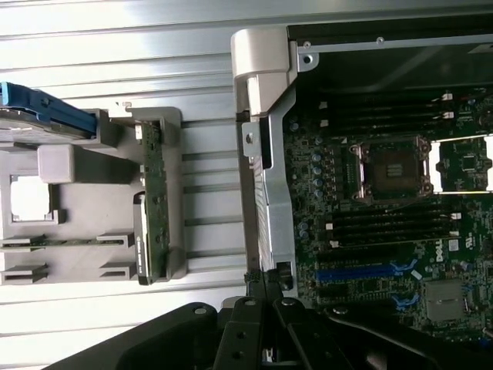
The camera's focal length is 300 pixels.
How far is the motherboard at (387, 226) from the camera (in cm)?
35.2
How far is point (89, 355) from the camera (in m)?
0.07
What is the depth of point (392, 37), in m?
0.20
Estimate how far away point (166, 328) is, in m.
0.09
